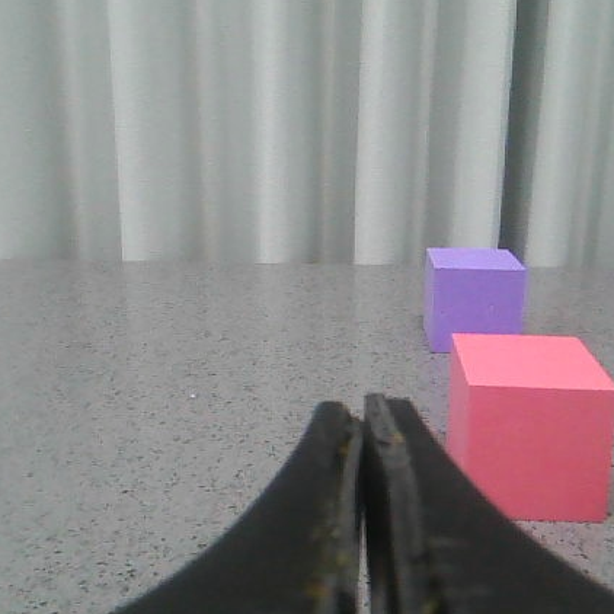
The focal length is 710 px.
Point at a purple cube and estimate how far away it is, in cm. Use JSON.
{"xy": [473, 287], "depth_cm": 46.9}
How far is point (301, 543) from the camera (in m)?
0.074
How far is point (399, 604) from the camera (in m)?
0.077
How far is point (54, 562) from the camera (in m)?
0.267
